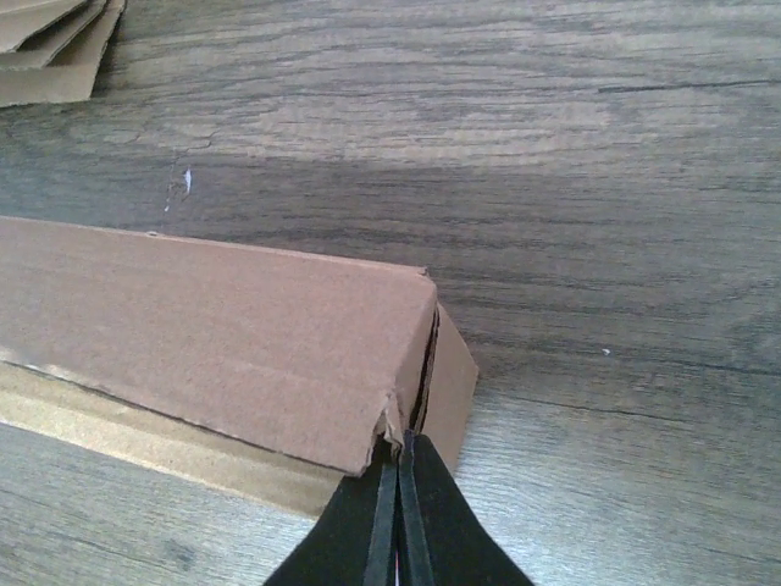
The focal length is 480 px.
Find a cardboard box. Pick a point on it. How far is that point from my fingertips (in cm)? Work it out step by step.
Where the fingertips would meet: pixel (396, 464), depth: about 9.5 cm
Cardboard box: pixel (210, 353), depth: about 9.3 cm
Ahead = object depth - fingertip depth = 9.3 - 9.5 = -0.2 cm
Right of the fingertips: about -3.6 cm
Down from the fingertips: about -2.3 cm
Total distance = sqrt(ahead^2 + right^2 + down^2) = sqrt((-0.2)^2 + (-3.6)^2 + (-2.3)^2) = 4.3 cm
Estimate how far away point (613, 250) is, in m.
0.179
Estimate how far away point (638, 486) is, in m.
0.168
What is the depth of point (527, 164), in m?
0.191
